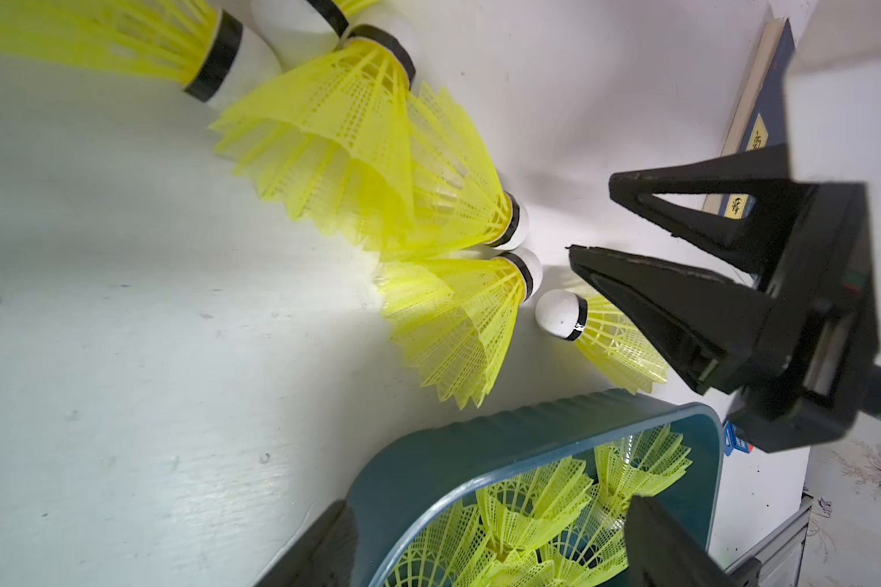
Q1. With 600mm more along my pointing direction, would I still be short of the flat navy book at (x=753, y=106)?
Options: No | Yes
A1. No

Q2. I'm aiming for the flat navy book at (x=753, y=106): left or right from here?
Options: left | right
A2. right

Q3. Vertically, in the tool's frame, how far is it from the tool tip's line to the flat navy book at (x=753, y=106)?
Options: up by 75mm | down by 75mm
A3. up by 75mm

